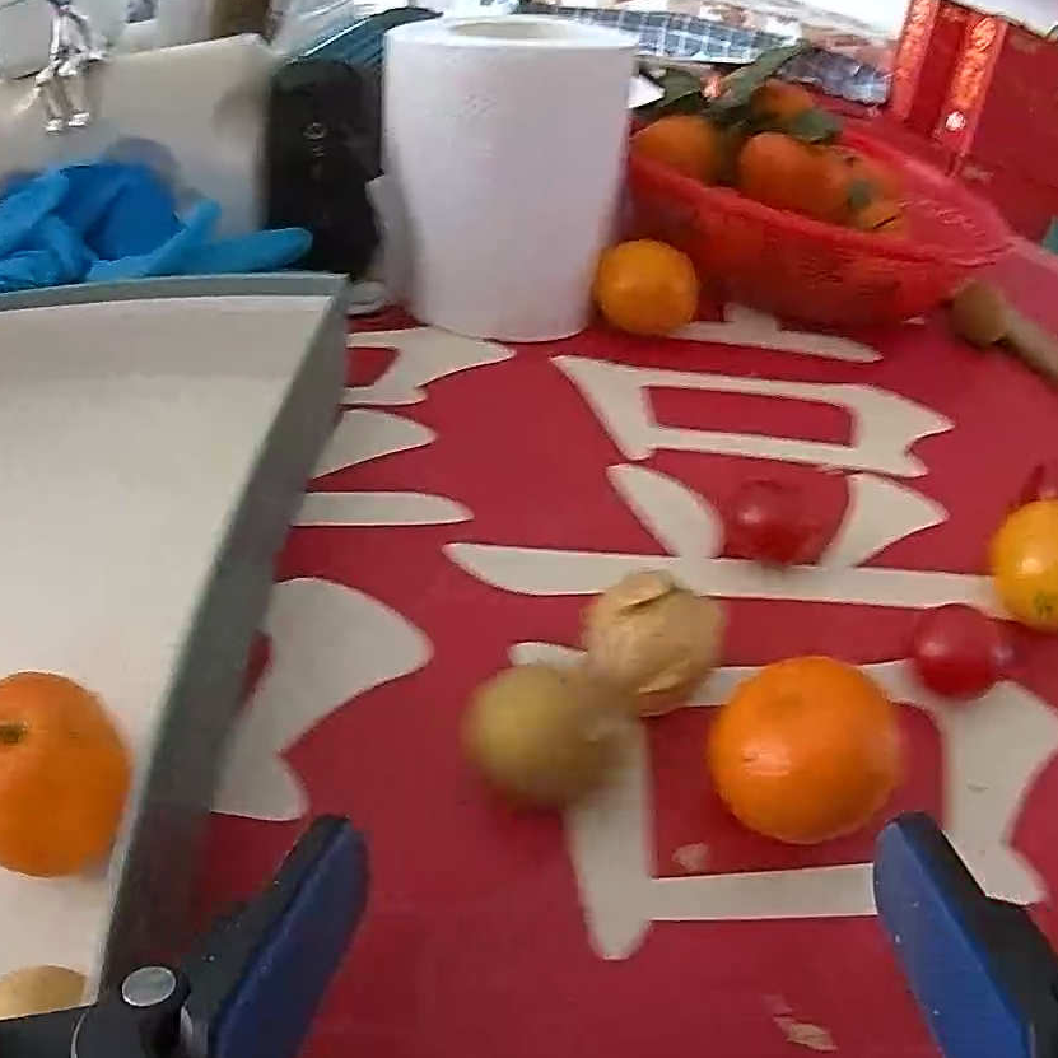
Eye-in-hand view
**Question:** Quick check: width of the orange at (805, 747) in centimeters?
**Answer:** 3.4

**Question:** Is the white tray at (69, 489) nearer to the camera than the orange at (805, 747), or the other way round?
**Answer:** orange

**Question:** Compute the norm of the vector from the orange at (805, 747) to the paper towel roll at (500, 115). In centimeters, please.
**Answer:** 18.2

